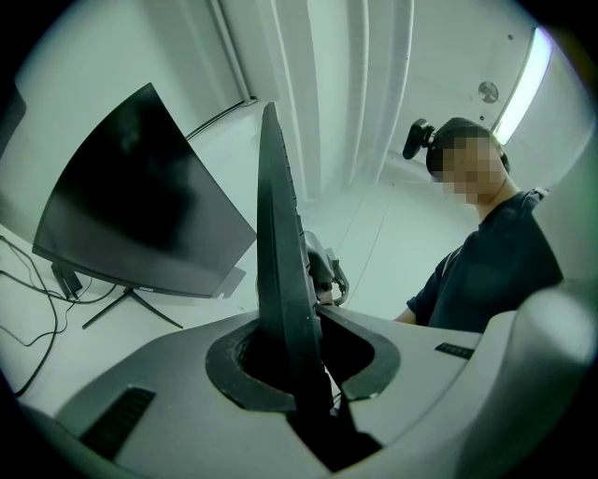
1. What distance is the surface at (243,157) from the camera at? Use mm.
Somewhere near 623 mm.
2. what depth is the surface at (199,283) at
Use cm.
Somewhere near 46 cm.
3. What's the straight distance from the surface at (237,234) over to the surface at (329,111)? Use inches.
It comes to 38 in.
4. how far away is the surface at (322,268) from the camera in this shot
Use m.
Close to 0.17 m.
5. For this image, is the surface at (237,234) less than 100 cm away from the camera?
Yes.
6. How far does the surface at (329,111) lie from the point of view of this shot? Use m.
0.75 m from the camera.
